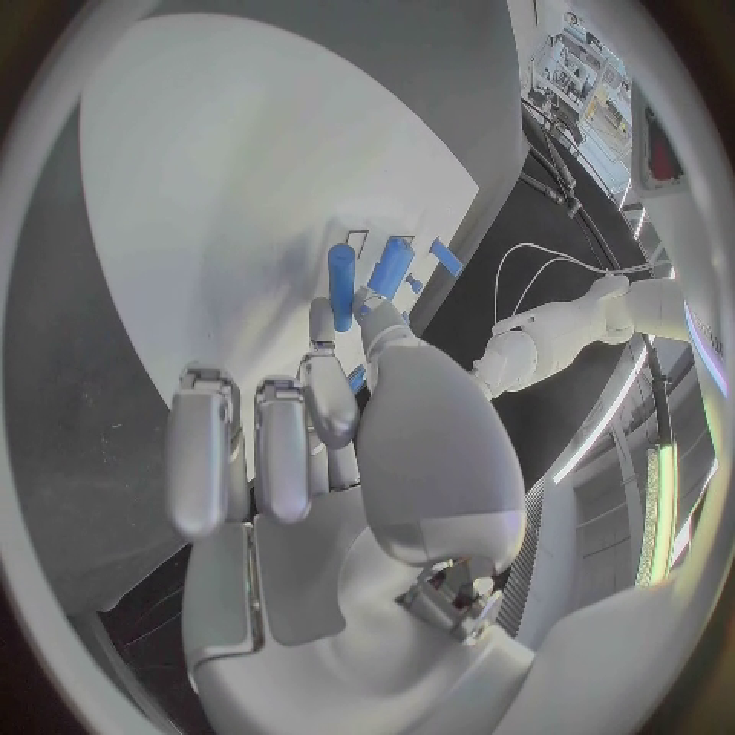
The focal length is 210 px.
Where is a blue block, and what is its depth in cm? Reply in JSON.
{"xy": [389, 274], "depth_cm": 14.5}
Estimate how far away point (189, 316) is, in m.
0.075
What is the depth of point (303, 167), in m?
0.073
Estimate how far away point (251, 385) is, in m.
0.147
